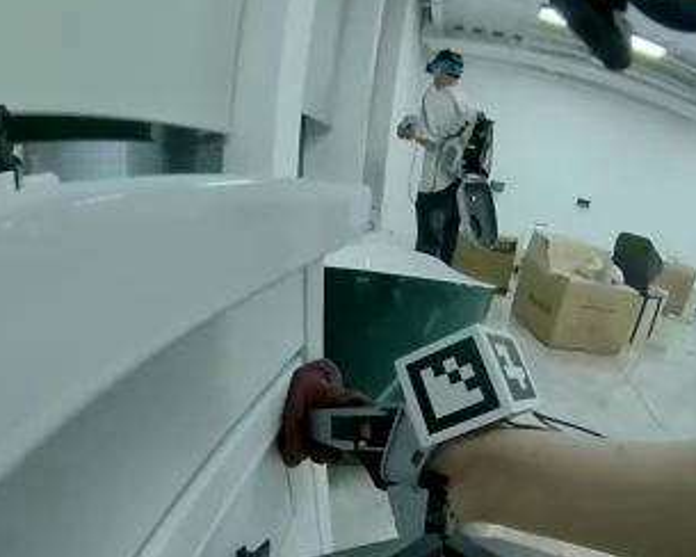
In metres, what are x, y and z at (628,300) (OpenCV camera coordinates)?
(1.720, 0.043, 1.716)

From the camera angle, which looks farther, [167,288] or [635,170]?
[635,170]

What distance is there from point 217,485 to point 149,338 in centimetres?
14.3

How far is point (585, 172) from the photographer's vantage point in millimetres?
3515

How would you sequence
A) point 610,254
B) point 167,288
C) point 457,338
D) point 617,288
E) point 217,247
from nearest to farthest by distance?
1. point 167,288
2. point 217,247
3. point 457,338
4. point 617,288
5. point 610,254

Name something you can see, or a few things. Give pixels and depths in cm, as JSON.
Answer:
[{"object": "cloth", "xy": [297, 412], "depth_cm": 29.4}]

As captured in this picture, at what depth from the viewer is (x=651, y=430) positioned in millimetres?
1043

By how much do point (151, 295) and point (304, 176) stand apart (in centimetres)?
217.5

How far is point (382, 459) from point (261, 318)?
0.436 feet

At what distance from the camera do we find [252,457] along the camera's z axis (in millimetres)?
232

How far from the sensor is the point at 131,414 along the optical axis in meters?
0.128

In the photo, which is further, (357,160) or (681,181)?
(681,181)

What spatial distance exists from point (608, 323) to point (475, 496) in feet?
7.237

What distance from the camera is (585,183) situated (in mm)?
3541

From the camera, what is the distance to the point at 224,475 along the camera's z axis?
0.194 meters

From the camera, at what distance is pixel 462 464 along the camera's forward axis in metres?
0.188

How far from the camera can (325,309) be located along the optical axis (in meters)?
0.555

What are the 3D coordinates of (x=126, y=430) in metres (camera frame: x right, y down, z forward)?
(-0.093, 0.055, 0.125)
